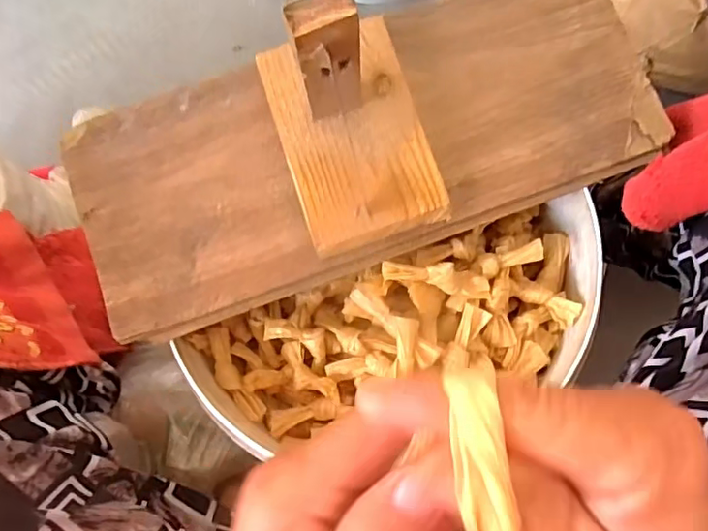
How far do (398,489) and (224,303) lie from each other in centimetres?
24.9

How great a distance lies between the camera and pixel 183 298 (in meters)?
0.39

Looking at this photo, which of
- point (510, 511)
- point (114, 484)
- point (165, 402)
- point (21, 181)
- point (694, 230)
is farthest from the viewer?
point (21, 181)

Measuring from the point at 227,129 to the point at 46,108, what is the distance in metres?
0.52

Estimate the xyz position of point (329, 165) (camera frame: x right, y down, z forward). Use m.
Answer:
(-0.015, -0.062, 0.378)

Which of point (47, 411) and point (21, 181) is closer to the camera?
point (47, 411)

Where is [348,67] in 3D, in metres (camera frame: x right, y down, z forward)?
(-0.002, -0.109, 0.339)

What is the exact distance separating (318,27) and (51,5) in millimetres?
763

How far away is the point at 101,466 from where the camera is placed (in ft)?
1.30

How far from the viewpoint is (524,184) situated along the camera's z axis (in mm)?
388

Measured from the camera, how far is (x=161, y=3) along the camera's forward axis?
864 mm

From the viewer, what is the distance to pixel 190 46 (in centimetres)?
82.3

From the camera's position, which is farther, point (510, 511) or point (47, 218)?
point (47, 218)

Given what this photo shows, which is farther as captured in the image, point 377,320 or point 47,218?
point 47,218

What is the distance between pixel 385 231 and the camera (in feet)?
1.21

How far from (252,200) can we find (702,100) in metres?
0.31

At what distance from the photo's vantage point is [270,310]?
437mm

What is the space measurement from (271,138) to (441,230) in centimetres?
13.3

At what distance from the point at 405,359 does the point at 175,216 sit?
0.18 metres

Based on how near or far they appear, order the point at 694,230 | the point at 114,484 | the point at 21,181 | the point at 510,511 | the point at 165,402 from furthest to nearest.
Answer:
the point at 21,181 → the point at 165,402 → the point at 114,484 → the point at 694,230 → the point at 510,511

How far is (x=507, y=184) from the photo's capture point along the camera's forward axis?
389 mm

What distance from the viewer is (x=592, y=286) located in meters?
0.39

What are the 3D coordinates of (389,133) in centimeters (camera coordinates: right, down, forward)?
(2.4, -8.3, 38.1)
